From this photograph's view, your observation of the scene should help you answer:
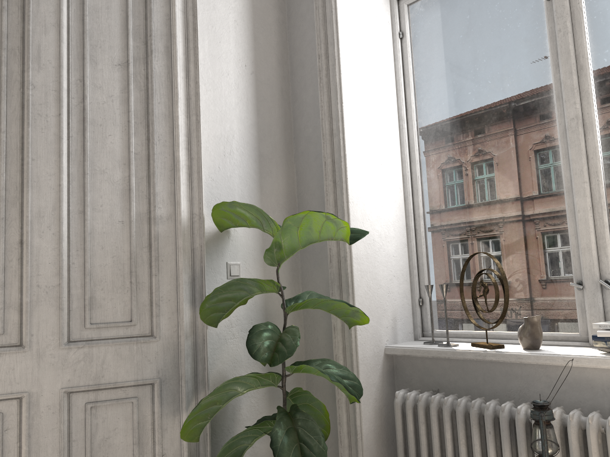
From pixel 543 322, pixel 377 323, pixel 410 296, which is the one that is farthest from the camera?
pixel 410 296

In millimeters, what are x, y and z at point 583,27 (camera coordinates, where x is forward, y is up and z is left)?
(2275, 888, -1199)

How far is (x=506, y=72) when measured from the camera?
2.53 m

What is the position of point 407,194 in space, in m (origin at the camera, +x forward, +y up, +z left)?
(2.86, 0.21, -0.55)

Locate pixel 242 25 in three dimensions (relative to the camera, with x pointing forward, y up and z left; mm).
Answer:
(2689, 1056, 320)

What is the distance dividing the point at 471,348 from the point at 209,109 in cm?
162

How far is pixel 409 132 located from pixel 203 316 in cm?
151

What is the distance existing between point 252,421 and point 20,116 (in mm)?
1661

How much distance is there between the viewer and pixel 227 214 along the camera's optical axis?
7.68 ft

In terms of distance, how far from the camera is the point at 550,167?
2.37 metres

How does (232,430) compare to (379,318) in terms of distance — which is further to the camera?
(379,318)

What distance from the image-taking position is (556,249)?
2.33 meters

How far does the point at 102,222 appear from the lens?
222cm

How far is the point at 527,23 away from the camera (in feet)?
8.10

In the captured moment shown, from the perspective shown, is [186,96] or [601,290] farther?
[186,96]

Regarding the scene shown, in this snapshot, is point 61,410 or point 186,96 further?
point 186,96

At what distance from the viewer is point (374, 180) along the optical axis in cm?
271

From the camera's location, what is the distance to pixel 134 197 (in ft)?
7.44

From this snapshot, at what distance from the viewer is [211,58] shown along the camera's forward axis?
253 centimetres

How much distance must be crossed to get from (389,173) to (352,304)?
758 mm

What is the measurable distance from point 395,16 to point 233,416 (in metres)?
2.28

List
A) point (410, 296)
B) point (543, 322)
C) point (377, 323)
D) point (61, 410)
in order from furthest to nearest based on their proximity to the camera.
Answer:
point (410, 296) → point (377, 323) → point (543, 322) → point (61, 410)

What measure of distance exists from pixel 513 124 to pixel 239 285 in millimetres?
1490
